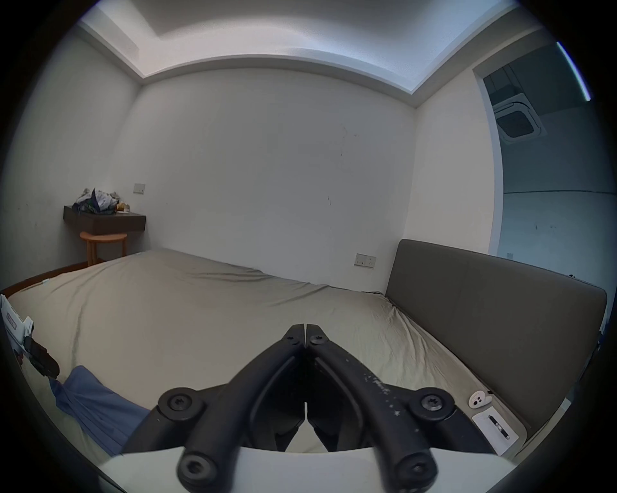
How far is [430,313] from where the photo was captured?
0.85 meters

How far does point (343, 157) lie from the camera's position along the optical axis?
1.30m

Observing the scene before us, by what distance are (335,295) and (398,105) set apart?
1829 millimetres

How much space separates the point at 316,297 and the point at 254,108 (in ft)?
5.12

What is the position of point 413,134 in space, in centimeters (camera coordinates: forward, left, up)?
(130.6, -97.3, 105.7)

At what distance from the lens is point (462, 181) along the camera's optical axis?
2.611ft

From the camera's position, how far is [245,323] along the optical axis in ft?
2.22

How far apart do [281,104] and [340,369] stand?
170.4 cm

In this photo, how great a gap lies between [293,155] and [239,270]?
0.95 meters

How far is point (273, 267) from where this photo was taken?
1.37 meters

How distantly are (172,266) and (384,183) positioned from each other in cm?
168.9

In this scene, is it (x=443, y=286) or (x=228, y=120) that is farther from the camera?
(x=228, y=120)

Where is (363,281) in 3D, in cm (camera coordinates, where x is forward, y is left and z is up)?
(144.5, -45.2, -28.8)

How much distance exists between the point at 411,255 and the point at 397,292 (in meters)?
0.30

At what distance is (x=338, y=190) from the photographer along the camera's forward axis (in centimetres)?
133.5

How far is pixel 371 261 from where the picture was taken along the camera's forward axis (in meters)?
1.43

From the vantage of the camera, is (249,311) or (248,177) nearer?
(249,311)

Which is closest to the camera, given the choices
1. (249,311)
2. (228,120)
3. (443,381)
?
(443,381)

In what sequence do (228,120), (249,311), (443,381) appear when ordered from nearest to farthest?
(443,381), (249,311), (228,120)

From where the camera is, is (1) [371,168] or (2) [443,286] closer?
(2) [443,286]

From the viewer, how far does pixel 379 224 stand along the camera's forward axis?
139.0cm

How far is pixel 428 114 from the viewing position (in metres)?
1.10

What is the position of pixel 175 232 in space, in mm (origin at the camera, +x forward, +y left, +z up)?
(1275, 1129, 126)
